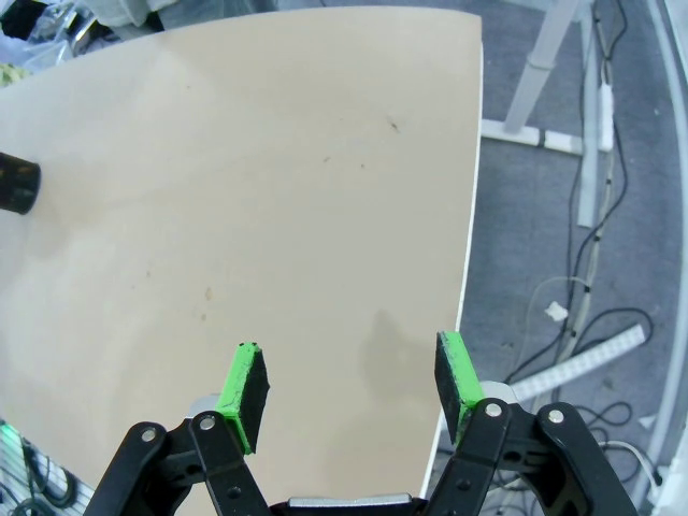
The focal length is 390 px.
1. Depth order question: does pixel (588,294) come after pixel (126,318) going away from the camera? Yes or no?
yes
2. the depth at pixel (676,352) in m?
0.965 m
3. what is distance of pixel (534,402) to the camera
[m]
1.073 m
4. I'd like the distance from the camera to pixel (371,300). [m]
0.318 m
